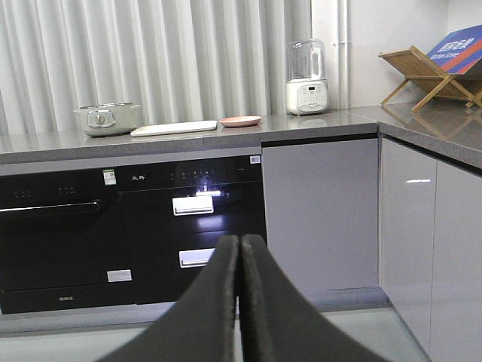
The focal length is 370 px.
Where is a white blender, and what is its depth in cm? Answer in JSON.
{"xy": [306, 83], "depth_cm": 182.6}
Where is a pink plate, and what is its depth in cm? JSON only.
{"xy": [242, 121], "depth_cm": 163.7}
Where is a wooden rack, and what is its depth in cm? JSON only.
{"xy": [410, 62], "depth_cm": 170.2}
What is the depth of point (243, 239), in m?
0.11
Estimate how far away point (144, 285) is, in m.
1.63
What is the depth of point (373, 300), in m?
1.66
